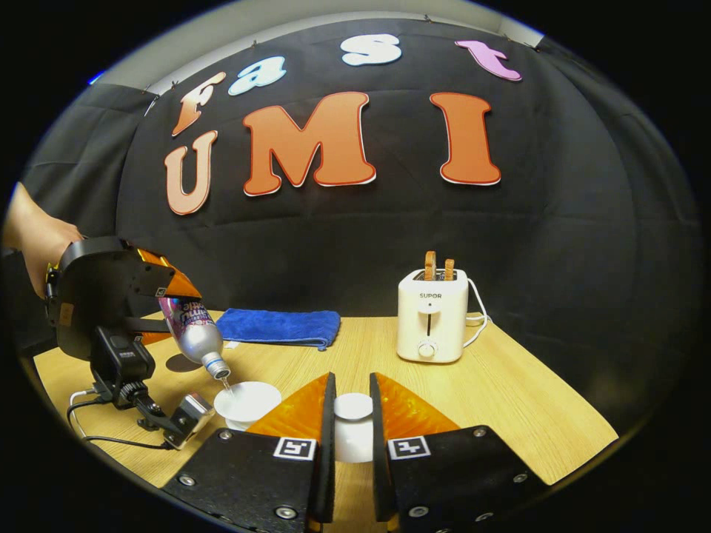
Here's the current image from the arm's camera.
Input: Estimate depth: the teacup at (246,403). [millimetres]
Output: The camera is 200 mm from the teacup at (246,403).
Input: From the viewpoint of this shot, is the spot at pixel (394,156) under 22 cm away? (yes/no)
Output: No
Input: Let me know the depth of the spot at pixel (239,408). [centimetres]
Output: Maybe 19.0 cm.
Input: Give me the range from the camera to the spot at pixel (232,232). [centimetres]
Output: 62.8 cm or so.
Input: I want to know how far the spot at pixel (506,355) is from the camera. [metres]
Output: Maybe 0.347 m.
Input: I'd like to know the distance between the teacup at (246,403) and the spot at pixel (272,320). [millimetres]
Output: The distance is about 398 mm.
